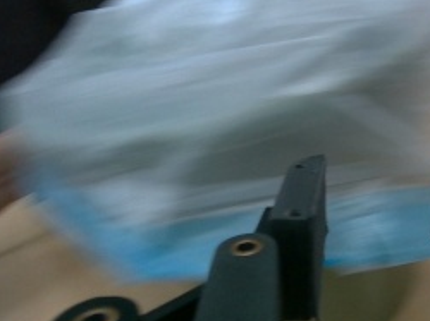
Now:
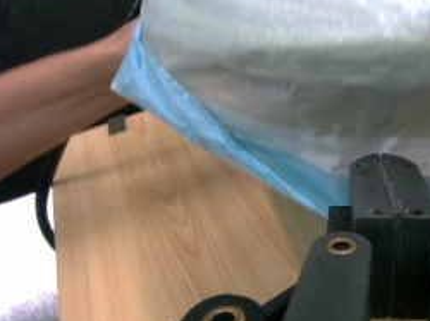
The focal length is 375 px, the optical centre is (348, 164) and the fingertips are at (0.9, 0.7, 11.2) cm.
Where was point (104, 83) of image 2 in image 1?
[8, 173]
